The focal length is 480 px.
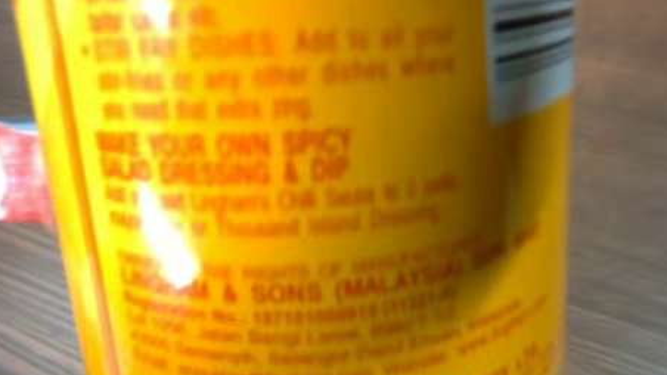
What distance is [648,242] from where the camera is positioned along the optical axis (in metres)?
0.179

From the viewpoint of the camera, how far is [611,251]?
184 mm

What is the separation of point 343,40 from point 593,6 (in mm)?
171

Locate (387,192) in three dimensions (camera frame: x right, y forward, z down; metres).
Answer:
(0.005, 0.042, 0.000)

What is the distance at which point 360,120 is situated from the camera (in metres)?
0.040

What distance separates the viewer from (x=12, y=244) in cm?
30.3

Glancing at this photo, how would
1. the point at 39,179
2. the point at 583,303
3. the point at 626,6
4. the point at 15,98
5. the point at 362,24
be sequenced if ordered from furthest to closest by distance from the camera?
the point at 15,98
the point at 39,179
the point at 583,303
the point at 626,6
the point at 362,24

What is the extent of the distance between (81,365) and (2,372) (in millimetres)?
80

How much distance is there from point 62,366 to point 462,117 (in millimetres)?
351

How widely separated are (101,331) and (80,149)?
2.0 cm

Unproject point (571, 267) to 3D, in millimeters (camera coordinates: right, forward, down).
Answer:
(97, 190, 33)

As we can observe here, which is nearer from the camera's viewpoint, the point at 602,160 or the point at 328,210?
the point at 328,210

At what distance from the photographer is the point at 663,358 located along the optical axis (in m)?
0.185

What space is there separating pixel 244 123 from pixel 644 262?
0.193 metres

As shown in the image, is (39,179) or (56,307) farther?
(56,307)

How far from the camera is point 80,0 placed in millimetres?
41

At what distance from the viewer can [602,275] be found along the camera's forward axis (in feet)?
0.613

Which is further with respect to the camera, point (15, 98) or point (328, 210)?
point (15, 98)

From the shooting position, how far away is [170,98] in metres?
0.040

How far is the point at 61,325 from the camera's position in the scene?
0.994ft

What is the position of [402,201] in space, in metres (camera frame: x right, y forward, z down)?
(0.006, 0.042, 0.001)

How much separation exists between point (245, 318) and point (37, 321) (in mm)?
333

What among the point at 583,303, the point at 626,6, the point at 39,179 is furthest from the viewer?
the point at 39,179
